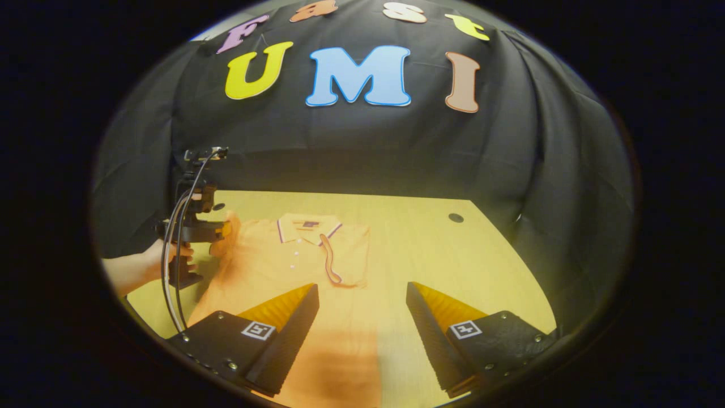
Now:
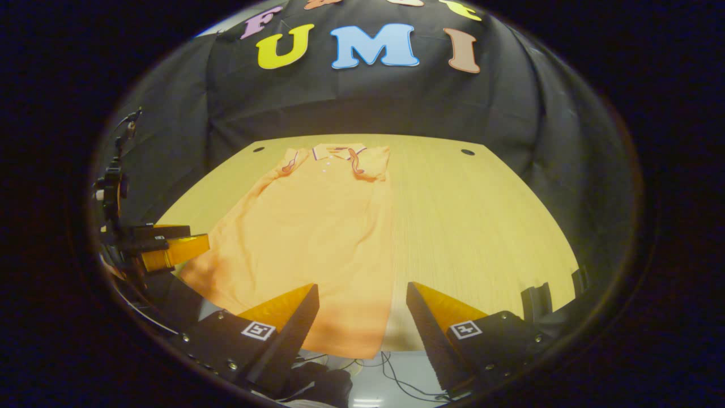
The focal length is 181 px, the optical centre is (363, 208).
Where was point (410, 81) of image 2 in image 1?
[397, 128]
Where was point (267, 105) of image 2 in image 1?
[229, 147]
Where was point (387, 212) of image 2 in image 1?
[372, 336]
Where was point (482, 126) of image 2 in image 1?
[472, 179]
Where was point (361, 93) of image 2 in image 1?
[336, 142]
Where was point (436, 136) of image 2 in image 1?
[420, 194]
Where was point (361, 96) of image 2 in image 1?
[337, 146]
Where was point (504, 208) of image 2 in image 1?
[497, 302]
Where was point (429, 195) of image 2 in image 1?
hidden
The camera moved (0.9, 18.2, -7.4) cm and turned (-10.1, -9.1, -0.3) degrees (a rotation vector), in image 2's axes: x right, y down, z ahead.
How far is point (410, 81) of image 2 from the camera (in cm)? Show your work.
In image 1: (397, 128)
Lens distortion: too large to triangulate
Estimated depth ~ 53.3 cm
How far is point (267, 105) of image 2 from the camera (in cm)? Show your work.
In image 1: (229, 147)
Lens distortion: too large to triangulate
Estimated depth ~ 64.7 cm
